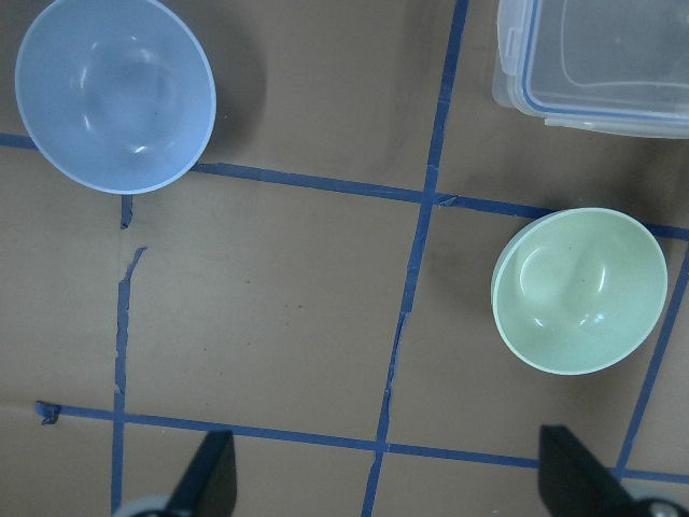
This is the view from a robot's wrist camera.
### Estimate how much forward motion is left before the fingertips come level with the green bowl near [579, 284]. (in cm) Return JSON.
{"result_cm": 27.8}

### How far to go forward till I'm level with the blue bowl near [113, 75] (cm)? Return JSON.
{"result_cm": 24.9}

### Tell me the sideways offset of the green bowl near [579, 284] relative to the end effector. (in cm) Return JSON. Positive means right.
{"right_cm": 19.0}

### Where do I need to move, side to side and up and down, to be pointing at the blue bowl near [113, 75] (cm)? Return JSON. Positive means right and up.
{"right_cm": -19.4, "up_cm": 17.3}

